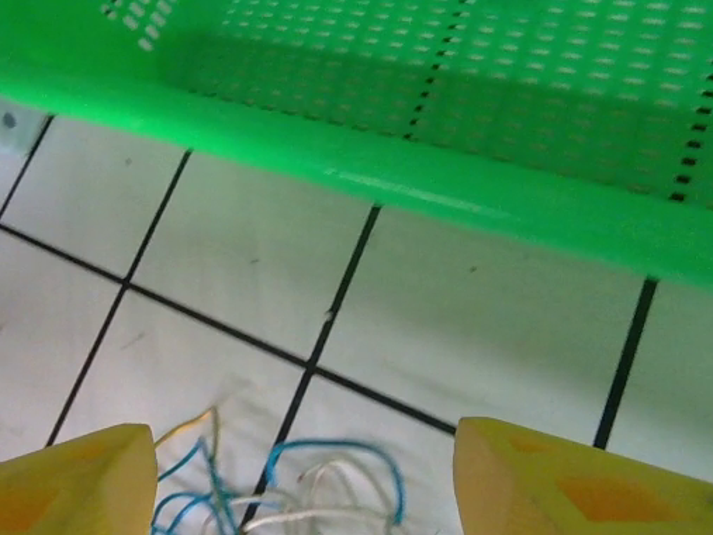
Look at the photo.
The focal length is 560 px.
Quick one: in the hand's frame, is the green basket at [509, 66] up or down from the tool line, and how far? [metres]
up 0.037

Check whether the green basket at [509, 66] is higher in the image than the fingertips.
yes

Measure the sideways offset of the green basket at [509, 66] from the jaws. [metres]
right 0.086

